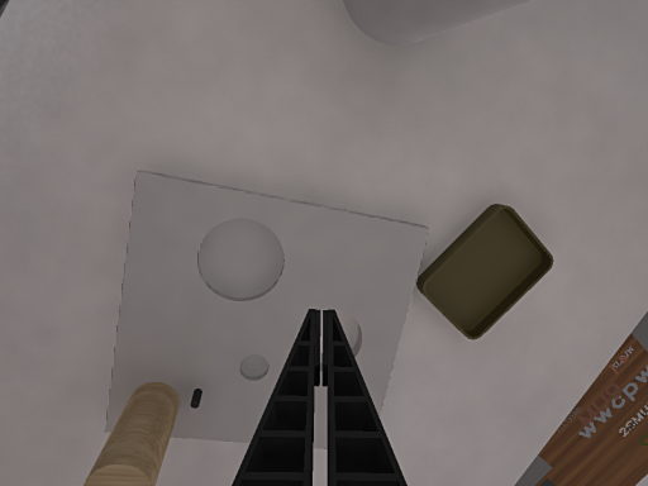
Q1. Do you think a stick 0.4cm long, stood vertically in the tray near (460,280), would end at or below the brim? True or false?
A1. true

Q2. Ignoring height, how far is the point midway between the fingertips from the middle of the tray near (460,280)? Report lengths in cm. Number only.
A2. 11.3

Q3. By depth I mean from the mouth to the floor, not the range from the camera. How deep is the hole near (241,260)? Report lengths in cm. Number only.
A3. 0.5

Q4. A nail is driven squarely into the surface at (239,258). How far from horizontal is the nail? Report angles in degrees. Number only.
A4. 90

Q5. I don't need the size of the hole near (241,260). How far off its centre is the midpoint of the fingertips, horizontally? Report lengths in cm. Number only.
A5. 3.1

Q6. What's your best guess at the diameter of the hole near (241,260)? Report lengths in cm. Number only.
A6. 4.5

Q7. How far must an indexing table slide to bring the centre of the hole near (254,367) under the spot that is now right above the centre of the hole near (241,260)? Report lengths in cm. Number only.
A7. 6.3

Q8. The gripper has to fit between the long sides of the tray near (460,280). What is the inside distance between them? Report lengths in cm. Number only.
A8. 5.0

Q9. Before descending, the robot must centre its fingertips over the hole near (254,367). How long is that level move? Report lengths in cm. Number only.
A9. 6.8

